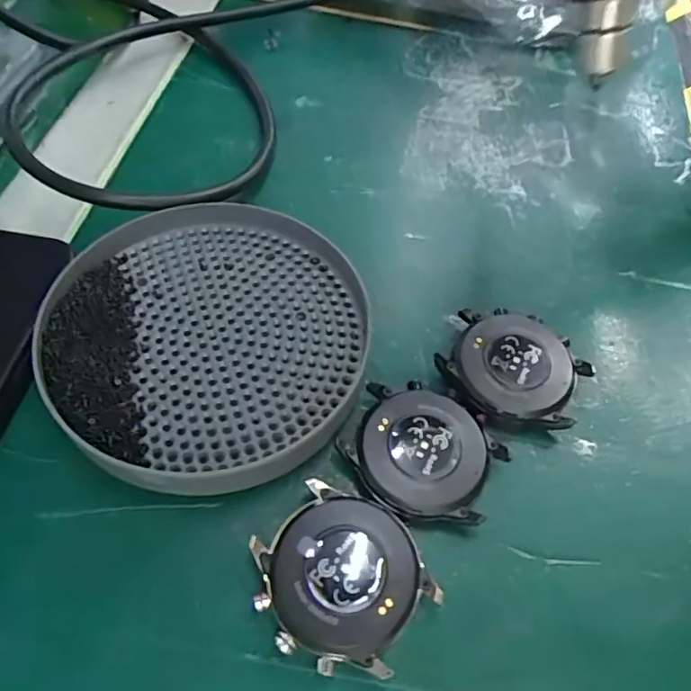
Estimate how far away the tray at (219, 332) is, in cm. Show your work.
Edge pixels: (31, 349), (369, 349)
True size ≈ 12.5 cm
Size in pixels = 369 − 31 = 338 px
Focal length ≈ 570 px
Distance = focal length × true size ÷ size in pixels = 570 × 12.5 ÷ 338 = 21.1 cm
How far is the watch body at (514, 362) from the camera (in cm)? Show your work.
Edge pixels: (436, 368), (594, 368)
True size ≈ 5.9 cm
Size in pixels = 594 − 436 = 158 px
Distance = focal length × true size ÷ size in pixels = 570 × 5.9 ÷ 158 = 21.3 cm
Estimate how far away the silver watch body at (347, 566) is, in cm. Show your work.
Edge pixels: (252, 535), (397, 634)
True size ≈ 5.2 cm
Size in pixels = √((397 − 252)² + (634 − 535)²) = 176 px
Distance = focal length × true size ÷ size in pixels = 570 × 5.2 ÷ 176 = 16.8 cm
